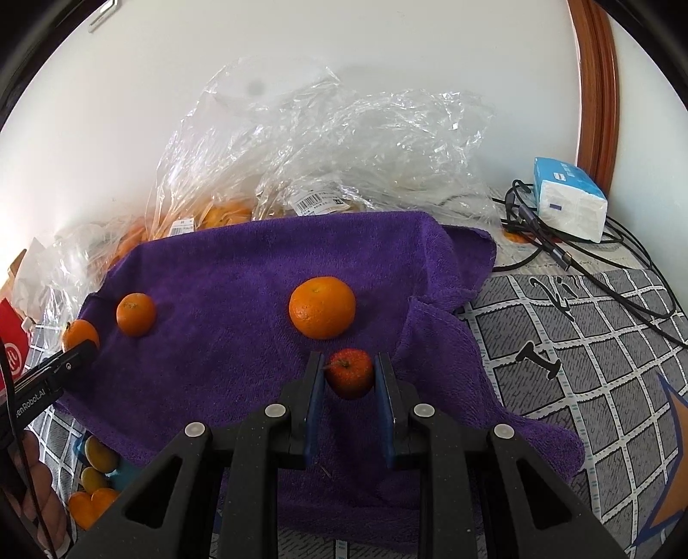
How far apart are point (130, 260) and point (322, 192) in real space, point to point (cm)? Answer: The estimated distance from point (322, 192) to point (130, 260) is 23.6cm.
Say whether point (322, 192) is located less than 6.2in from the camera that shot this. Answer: no
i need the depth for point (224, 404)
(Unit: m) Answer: The distance between the lens and point (224, 404) is 0.134m.
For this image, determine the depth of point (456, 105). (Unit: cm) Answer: The camera sees point (456, 105) at a depth of 18.6cm.
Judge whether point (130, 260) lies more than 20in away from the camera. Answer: no
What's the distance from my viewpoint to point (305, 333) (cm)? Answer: Point (305, 333) has a depth from the camera of 15.6cm.
